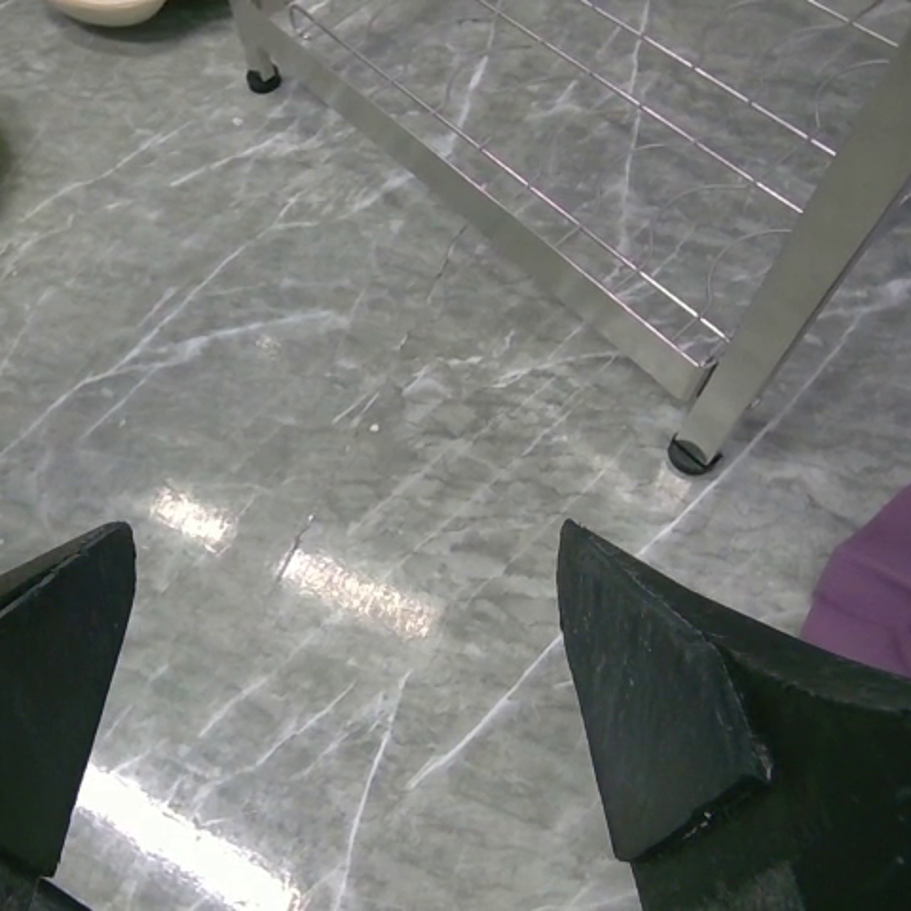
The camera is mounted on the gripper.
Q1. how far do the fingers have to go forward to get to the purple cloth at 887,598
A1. Looks like 7.4 centimeters.

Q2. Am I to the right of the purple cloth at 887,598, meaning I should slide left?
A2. no

